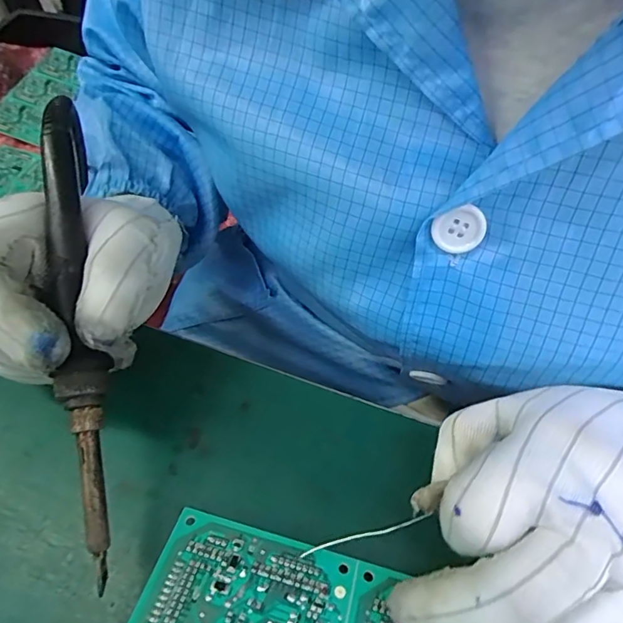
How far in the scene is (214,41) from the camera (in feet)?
0.668

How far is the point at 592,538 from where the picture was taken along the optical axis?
0.452 ft

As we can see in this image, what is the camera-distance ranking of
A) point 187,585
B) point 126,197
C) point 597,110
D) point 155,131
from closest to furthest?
point 597,110, point 187,585, point 126,197, point 155,131

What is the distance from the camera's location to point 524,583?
138mm

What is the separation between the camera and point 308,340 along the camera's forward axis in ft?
1.103

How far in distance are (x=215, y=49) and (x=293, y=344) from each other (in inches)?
7.96

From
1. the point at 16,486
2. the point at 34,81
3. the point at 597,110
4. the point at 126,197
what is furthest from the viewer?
the point at 34,81

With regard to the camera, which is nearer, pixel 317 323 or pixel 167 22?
pixel 167 22

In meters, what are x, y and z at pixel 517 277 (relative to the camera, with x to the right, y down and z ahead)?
(0.078, -0.013, 0.182)

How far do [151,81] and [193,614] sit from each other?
306mm

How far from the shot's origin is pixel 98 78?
1.211 ft

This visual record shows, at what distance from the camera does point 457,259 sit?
19.2 centimetres

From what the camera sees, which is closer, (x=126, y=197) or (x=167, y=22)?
(x=167, y=22)

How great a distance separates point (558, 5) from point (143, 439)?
0.792ft

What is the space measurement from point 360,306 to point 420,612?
121 mm

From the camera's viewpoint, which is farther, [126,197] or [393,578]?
[126,197]

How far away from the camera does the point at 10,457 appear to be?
22.8 centimetres

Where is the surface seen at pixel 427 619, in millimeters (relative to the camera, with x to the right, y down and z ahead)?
(37, 98, 154)

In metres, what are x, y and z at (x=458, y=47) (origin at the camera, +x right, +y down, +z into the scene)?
(0.051, -0.092, 0.168)

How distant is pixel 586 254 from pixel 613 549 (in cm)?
9.3

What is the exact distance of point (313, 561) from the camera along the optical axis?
193 millimetres

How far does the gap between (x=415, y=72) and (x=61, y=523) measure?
0.768 feet

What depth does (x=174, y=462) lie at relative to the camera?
0.225 meters
